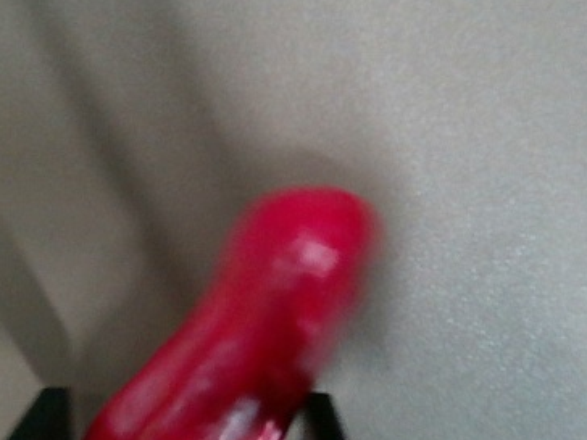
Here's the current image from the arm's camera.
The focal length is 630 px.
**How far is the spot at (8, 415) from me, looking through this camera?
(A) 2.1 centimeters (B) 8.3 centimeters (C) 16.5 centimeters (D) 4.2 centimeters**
C

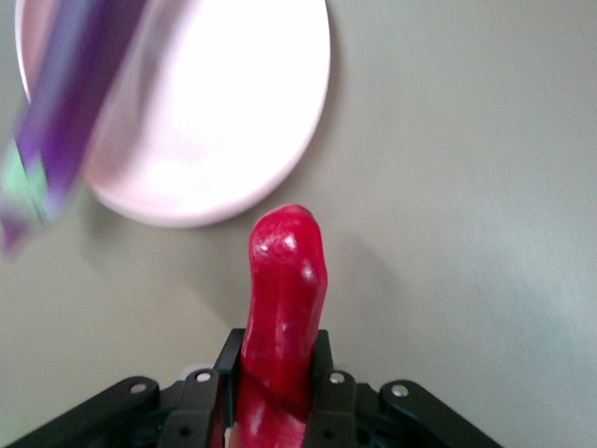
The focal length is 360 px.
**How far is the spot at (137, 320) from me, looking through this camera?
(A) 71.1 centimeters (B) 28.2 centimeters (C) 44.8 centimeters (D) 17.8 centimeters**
B

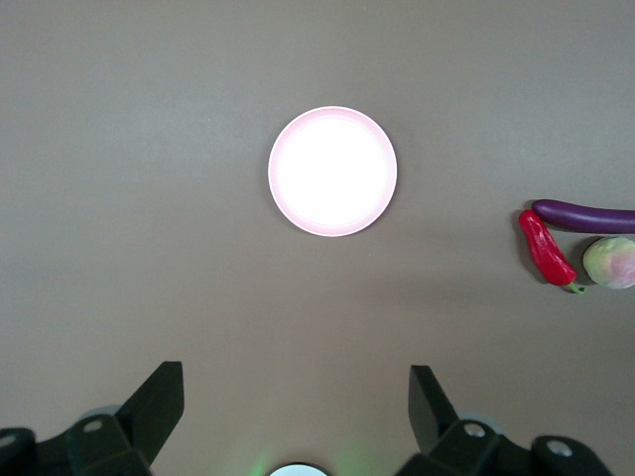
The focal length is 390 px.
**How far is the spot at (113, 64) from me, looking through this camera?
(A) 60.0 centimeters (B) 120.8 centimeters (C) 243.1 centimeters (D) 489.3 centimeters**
A

